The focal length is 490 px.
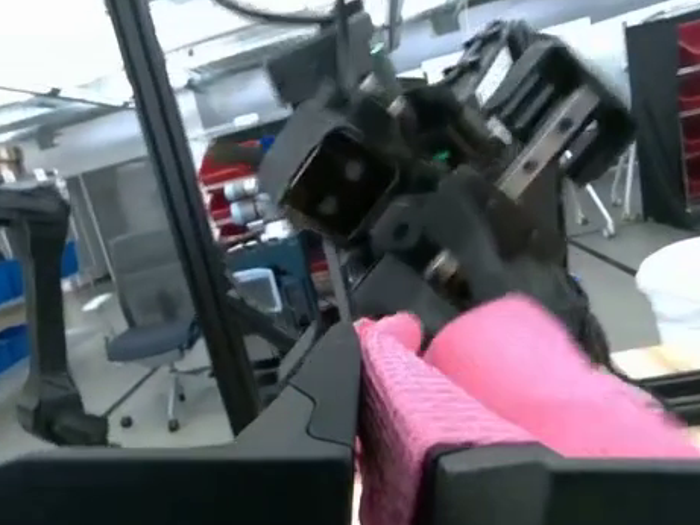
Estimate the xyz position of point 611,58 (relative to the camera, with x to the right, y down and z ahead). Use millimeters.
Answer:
(2163, -1700, 4236)

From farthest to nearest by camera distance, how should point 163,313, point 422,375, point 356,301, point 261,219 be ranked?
1. point 163,313
2. point 261,219
3. point 356,301
4. point 422,375

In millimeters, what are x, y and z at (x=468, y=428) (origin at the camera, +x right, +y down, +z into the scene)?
(15, 21, 64)

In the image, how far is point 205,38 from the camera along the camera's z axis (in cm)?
414.3

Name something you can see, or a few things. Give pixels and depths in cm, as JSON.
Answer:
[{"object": "bandage", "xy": [524, 381], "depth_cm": 11.9}]

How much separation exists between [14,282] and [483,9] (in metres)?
4.436

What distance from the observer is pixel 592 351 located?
1.666ft

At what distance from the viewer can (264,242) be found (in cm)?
229.4

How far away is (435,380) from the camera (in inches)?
3.12

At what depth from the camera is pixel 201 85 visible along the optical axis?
4399mm

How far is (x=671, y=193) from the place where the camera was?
3697mm

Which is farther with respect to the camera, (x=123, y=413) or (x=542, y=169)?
(x=123, y=413)

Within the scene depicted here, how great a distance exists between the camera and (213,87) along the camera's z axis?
4.394 meters

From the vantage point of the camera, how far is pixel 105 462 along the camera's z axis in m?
0.033

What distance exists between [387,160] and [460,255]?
0.190 ft

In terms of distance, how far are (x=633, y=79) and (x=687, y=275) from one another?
9.742 feet

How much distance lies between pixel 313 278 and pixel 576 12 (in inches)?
142.45

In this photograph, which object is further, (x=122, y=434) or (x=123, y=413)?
(x=123, y=413)
